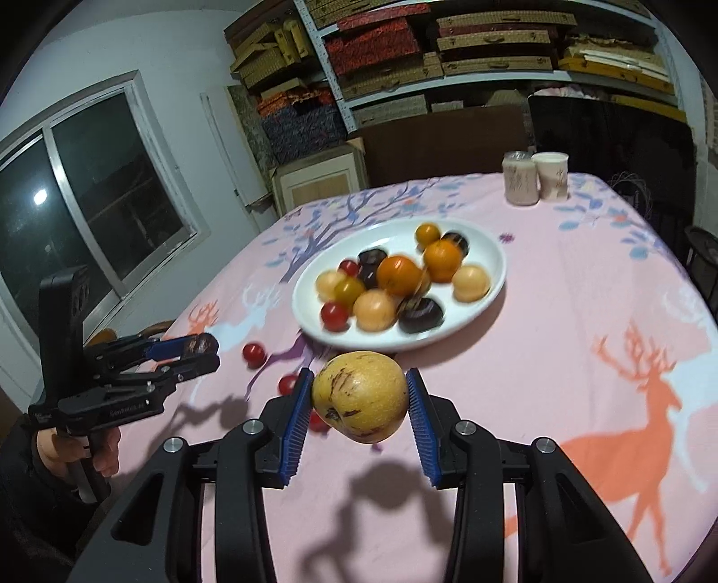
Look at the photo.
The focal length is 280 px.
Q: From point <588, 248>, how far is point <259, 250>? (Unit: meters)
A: roughly 0.636 m
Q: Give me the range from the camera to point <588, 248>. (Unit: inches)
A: roughly 10.7 in
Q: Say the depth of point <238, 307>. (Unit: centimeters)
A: roughly 42.5 cm
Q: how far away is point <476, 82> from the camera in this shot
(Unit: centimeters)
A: roughly 88.4 cm
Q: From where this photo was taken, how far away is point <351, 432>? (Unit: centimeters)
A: roughly 10.1 cm
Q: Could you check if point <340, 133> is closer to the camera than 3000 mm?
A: yep
